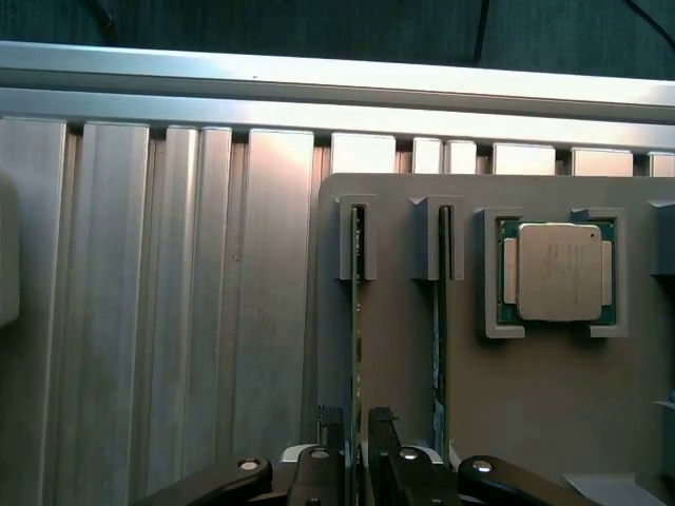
straight-line distance the grey holder at (401, 369) to the processor chip at (556, 273)	0.081 m.
nearer the camera, the grey holder at (401, 369) or pixel (652, 62)	The grey holder at (401, 369).
true distance pixel (254, 251) to pixel (445, 325)	0.094 m.
pixel (539, 177) to pixel (215, 426) dist	0.195 m.
pixel (254, 251) vs pixel (445, 325) nearer camera	Pixel (445, 325).
range to pixel (332, 210)	0.195 m.
the processor chip at (556, 273) depth (from camera)	0.181 m.
depth of pixel (215, 426)	0.196 m.
